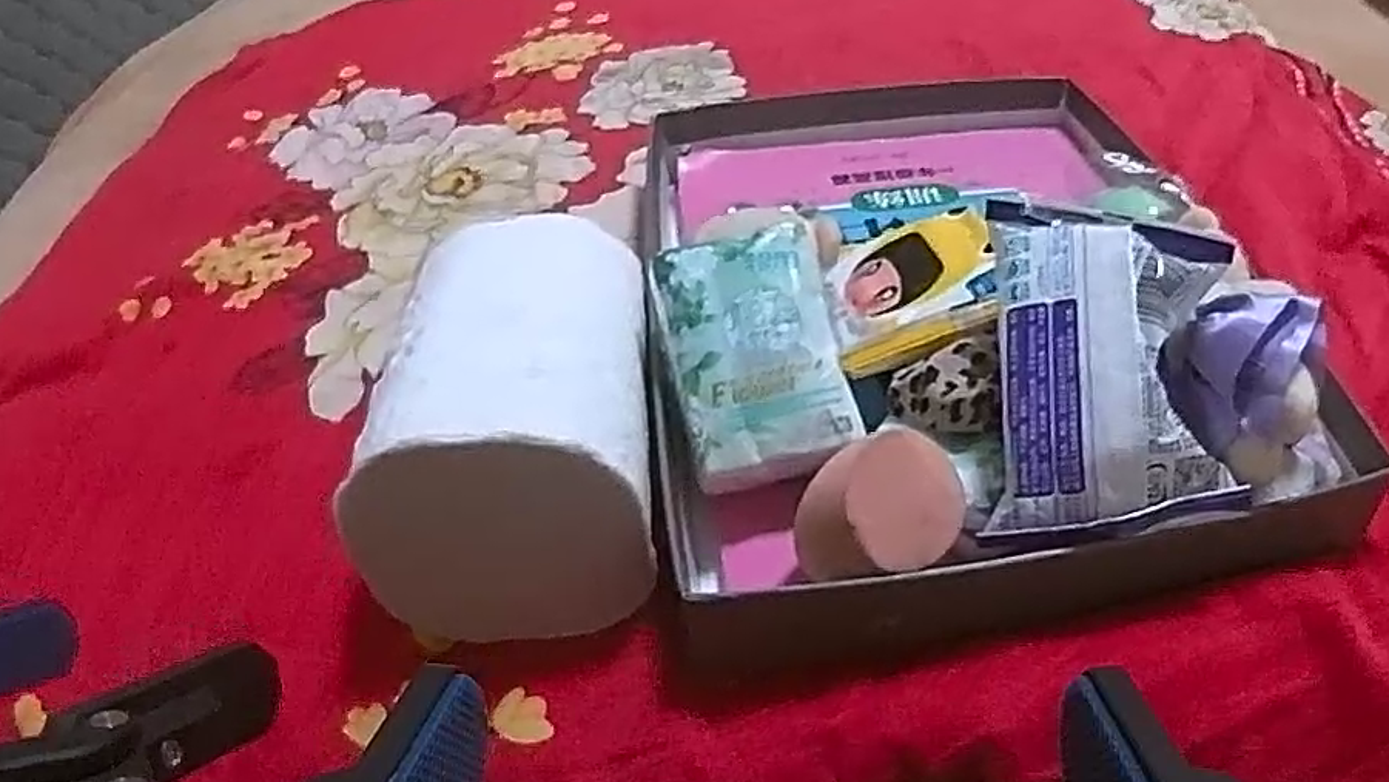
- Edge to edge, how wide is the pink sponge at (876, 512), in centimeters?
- I'd say 4.5 centimeters.
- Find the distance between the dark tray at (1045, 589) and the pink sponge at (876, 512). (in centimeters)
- I get 5.5 centimeters.
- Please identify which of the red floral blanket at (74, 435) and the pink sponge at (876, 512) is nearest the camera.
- The pink sponge.
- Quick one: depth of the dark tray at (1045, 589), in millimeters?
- Depth: 252 millimeters.
